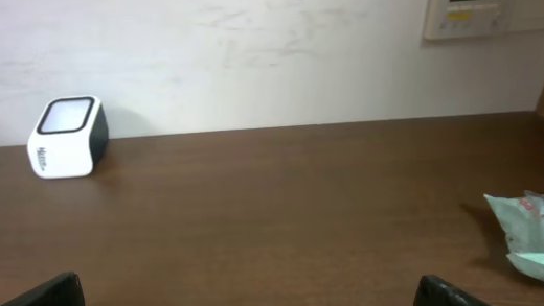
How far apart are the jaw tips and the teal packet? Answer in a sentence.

The gap between the jaw tips and the teal packet is about 34.1 centimeters.

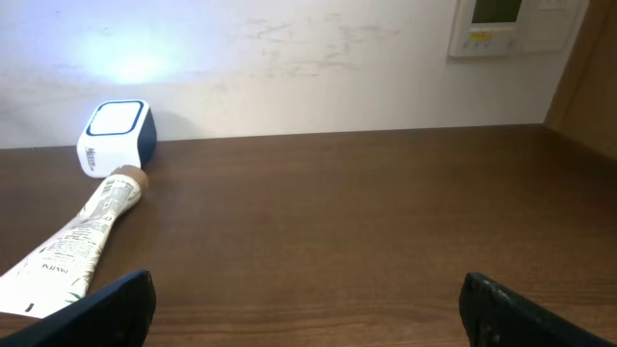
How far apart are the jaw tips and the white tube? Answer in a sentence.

The gap between the jaw tips and the white tube is about 30.8 centimeters.

